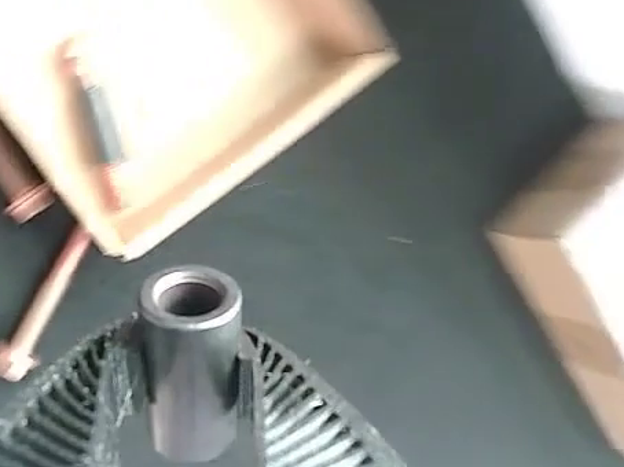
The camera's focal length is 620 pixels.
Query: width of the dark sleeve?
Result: That'd be about 19 millimeters.
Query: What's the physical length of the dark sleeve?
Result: Around 43 millimeters long.
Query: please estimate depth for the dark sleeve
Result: It's 114 millimeters away.
